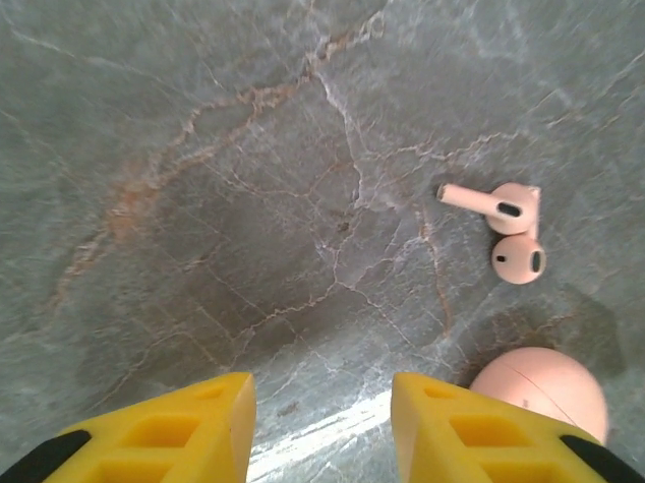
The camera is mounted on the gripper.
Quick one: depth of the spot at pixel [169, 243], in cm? 10.3cm
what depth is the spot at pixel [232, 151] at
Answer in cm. 10.6cm
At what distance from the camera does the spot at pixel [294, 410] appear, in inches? 4.6in
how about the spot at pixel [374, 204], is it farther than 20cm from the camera no
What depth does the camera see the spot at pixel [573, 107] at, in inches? 5.6in
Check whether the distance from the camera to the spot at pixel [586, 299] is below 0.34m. yes
